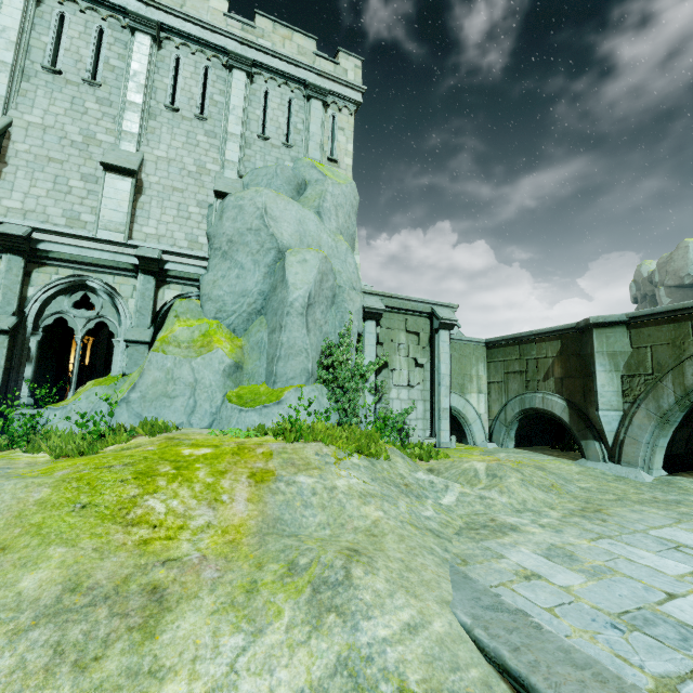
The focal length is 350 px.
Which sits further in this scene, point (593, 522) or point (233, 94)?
point (233, 94)

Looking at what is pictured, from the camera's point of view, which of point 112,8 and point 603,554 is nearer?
point 603,554

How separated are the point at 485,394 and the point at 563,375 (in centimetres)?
378

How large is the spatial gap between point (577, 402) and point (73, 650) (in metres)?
14.0

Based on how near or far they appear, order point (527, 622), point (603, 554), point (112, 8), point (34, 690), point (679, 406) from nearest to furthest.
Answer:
1. point (34, 690)
2. point (527, 622)
3. point (603, 554)
4. point (679, 406)
5. point (112, 8)

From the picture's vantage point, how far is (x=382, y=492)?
5.90 meters

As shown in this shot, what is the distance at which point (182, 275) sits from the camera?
1120 centimetres

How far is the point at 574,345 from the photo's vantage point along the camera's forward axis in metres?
12.5

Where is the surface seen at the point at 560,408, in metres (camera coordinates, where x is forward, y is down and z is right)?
(12.61, 2.27, 7.78)

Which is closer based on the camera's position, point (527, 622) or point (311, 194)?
point (527, 622)

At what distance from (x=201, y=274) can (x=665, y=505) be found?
13592 millimetres

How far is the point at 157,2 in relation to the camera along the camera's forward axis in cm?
1220

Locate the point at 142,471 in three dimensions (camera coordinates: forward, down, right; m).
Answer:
(5.04, 1.82, -2.97)

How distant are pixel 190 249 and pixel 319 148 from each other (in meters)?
6.95

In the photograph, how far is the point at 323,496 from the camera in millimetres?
5328

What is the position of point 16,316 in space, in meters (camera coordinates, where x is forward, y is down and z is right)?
(9.38, -0.81, -8.93)

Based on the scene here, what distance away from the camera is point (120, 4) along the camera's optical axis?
38.7 ft

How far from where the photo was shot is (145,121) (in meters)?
11.8

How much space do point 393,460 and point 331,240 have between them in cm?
787

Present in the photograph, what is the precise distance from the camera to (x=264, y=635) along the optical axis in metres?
3.01

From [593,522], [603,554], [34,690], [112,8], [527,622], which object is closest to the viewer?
[34,690]

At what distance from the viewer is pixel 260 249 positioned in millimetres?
10859

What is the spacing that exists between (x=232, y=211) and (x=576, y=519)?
39.1 feet
